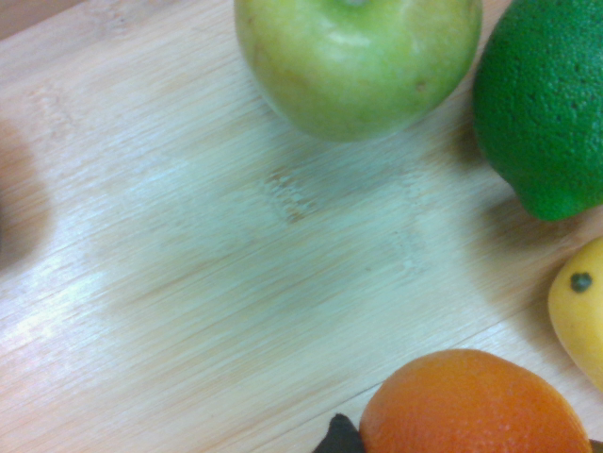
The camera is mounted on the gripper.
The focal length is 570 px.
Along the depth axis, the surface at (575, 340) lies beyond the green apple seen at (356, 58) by 3.9 cm.
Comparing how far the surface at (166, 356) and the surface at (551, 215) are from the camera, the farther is the surface at (166, 356).
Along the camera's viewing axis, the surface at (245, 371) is 21.9 cm out.
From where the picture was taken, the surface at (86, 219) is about 20.9 cm away.
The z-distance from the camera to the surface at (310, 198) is 21.6 cm.
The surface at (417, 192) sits 21.9 cm from the camera.
